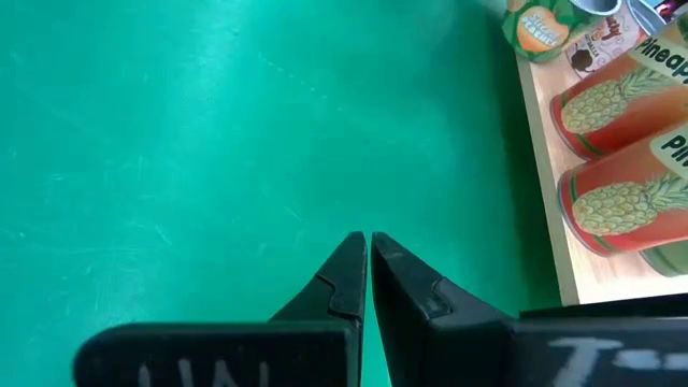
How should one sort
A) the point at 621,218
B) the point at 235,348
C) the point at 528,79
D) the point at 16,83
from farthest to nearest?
the point at 528,79
the point at 621,218
the point at 16,83
the point at 235,348

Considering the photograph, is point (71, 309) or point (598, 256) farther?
point (598, 256)

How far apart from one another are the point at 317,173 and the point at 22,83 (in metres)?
0.16

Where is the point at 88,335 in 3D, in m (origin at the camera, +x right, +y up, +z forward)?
(-0.106, -0.059, 0.145)

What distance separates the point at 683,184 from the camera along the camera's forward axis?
7.00 inches

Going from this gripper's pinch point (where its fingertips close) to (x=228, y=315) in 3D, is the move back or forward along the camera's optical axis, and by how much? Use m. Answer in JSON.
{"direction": "forward", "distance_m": 0.060}

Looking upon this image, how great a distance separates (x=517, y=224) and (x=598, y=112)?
97 mm

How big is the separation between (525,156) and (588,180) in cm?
9.8

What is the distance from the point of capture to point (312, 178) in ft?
0.72

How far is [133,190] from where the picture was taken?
174mm

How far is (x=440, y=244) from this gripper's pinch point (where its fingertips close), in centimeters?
14.2

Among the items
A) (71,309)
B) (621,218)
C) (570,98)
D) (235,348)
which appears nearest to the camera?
(235,348)

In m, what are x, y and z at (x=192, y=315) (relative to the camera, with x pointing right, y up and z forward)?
(-0.070, -0.057, 0.163)

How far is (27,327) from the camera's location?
0.14m

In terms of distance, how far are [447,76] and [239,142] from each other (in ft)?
0.68

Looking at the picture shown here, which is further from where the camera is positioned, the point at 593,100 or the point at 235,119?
the point at 593,100

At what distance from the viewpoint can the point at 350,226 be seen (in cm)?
21.6

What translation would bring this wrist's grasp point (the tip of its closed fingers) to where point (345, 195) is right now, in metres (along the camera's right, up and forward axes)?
(-0.008, 0.018, 0.114)

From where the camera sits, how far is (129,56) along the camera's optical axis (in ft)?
0.66

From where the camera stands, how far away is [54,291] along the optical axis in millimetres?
146

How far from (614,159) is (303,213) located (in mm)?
192

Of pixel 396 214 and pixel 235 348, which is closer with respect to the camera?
pixel 235 348

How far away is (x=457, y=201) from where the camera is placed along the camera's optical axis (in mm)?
261

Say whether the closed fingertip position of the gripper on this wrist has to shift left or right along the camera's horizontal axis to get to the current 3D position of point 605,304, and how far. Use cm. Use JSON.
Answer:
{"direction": "right", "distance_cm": 13.5}

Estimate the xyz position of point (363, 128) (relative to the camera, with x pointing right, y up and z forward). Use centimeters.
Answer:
(1.6, 4.7, 25.2)

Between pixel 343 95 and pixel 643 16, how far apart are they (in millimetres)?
283

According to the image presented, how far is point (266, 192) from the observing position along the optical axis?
0.20 metres
